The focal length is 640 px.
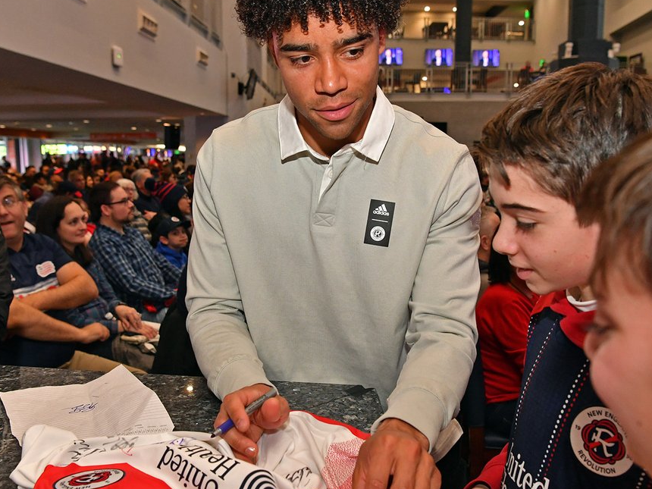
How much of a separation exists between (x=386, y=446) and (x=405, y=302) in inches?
21.7

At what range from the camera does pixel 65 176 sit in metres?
12.7

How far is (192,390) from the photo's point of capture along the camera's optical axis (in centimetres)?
137

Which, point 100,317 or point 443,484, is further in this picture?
point 100,317

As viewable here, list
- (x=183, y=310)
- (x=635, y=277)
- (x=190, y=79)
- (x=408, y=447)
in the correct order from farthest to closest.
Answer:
(x=190, y=79), (x=183, y=310), (x=408, y=447), (x=635, y=277)

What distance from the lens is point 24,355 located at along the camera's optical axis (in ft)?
10.2

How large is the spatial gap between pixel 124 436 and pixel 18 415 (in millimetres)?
305

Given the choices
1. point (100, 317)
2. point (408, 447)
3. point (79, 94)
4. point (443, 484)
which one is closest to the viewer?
point (408, 447)

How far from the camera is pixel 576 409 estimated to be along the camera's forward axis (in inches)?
43.2

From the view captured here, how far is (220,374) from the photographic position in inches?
49.3

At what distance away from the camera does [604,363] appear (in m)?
0.58

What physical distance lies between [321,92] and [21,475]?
95 centimetres

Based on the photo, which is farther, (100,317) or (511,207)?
(100,317)

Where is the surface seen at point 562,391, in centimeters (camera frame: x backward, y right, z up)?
(-113, 42, -26)

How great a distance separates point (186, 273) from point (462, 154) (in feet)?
2.57

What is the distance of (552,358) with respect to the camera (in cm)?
118

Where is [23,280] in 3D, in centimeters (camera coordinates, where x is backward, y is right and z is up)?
(-352, -164, -20)

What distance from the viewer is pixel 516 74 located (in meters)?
23.1

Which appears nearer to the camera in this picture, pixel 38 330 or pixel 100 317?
pixel 38 330

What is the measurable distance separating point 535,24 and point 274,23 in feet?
100

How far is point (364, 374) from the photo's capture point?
5.01 ft

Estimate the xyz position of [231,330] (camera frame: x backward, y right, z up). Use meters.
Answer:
(-1.44, -0.21, -0.19)

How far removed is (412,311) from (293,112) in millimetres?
570
